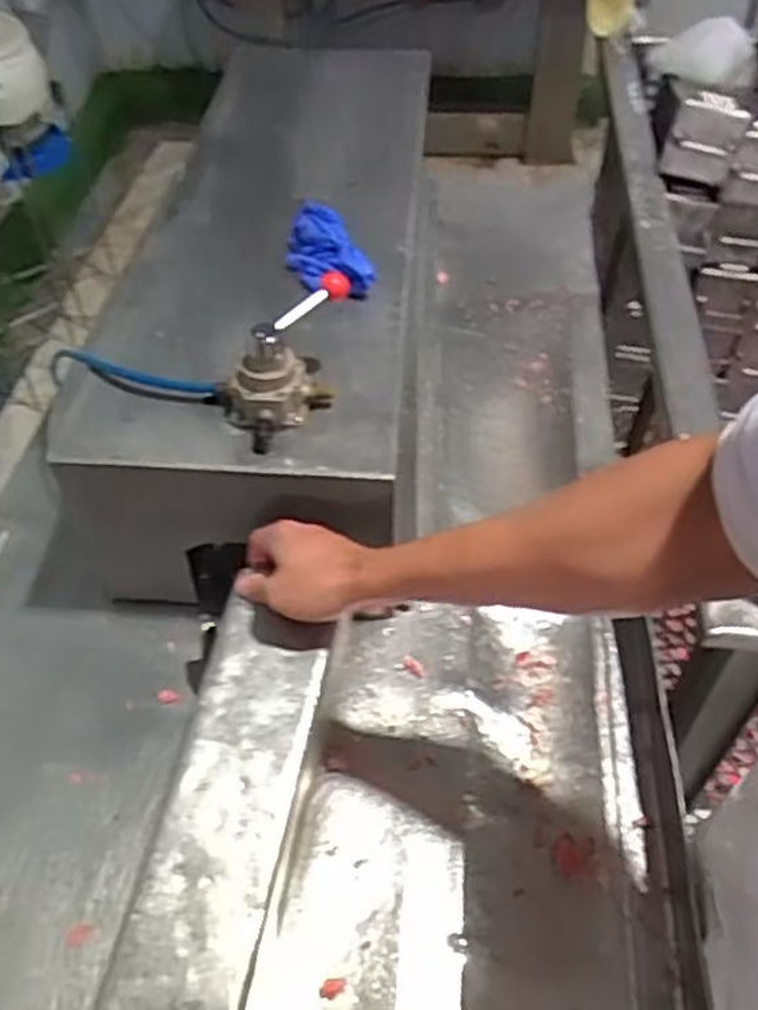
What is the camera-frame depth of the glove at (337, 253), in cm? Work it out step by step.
Edges: (302, 204), (366, 298)
Real size across the view ≈ 11.7 cm
Size in the image = √((366 - 302)² + (298 - 204)²) = 114 px
Focal length ≈ 850 px
Distance from the camera = focal length · real size / size in the image = 850 · 11.7 / 114 = 87.2 cm
